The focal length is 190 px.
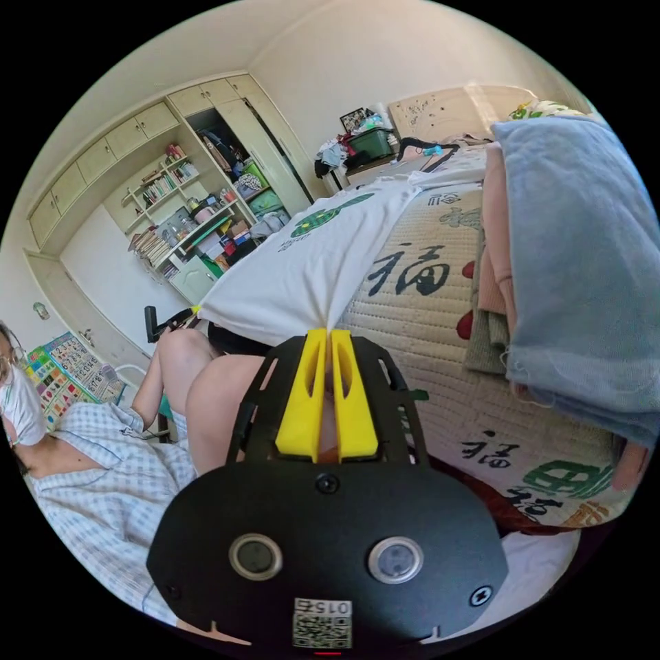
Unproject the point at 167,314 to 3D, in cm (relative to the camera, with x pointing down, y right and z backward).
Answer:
(-27.2, -226.4, -210.5)

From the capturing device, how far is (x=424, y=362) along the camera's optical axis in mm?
157

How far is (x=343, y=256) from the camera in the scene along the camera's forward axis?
27.7 cm

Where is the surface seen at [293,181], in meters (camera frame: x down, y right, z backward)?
(-2.128, -0.520, -2.193)

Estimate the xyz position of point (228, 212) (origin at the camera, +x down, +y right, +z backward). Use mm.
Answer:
(-1497, -1266, -1922)

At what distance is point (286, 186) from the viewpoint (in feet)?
7.08

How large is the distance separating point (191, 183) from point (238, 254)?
131.4 cm

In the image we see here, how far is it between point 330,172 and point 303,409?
8.335 feet

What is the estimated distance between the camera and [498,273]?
97mm

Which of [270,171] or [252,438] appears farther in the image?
[270,171]

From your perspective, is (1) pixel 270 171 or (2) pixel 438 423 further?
(1) pixel 270 171

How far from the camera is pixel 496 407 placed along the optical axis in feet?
0.36

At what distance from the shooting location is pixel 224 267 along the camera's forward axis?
7.242ft

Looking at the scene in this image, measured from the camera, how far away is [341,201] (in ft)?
1.96

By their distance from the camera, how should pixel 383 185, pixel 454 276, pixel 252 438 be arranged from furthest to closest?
pixel 383 185, pixel 454 276, pixel 252 438

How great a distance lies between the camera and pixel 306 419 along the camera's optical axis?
0.07m

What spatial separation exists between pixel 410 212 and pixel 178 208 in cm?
295.1

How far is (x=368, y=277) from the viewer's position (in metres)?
0.22

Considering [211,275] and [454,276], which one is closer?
[454,276]

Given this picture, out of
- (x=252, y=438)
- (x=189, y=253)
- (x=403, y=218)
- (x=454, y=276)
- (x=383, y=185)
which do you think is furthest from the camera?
(x=189, y=253)

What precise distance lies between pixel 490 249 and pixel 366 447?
0.15 meters

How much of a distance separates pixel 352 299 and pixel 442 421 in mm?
162

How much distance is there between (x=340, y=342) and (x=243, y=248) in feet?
8.80
